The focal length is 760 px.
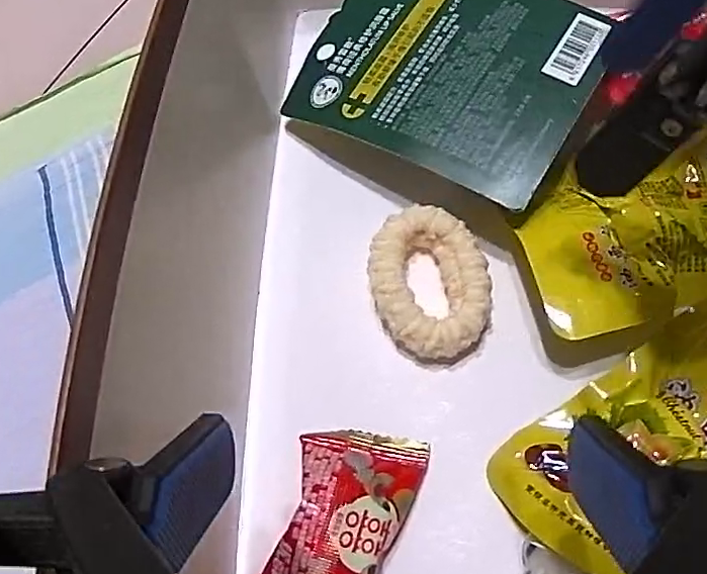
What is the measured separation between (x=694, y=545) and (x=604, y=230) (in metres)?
0.18

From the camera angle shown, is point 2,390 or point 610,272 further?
point 2,390

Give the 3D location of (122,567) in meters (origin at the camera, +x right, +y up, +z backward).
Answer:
(-0.025, -0.031, -0.076)

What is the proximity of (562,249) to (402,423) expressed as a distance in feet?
0.26

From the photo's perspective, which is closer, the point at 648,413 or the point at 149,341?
the point at 149,341

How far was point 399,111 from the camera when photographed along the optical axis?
0.26 meters

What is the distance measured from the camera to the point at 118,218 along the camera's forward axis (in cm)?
16.2

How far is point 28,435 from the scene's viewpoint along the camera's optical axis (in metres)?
0.27

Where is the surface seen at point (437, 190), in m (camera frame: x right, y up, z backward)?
(0.031, 0.036, -0.280)

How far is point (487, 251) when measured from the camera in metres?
0.27

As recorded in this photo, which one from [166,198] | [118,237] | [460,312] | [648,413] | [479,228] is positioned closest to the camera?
[118,237]

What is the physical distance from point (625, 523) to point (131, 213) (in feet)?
0.40

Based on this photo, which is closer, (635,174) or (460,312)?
(635,174)

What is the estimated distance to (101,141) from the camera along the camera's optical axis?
12.81 inches

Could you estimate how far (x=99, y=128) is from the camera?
33.0 cm

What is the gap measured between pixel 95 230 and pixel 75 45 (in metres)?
0.26

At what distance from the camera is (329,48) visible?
0.28 meters

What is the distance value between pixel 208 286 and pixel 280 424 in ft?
0.20

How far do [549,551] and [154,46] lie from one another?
0.18m

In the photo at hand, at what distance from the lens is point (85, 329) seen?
0.15 meters

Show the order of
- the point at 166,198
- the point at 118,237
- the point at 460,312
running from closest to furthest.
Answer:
the point at 118,237
the point at 166,198
the point at 460,312

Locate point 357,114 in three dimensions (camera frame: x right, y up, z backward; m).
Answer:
(0.001, 0.062, -0.266)

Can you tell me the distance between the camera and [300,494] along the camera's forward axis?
24.0 centimetres
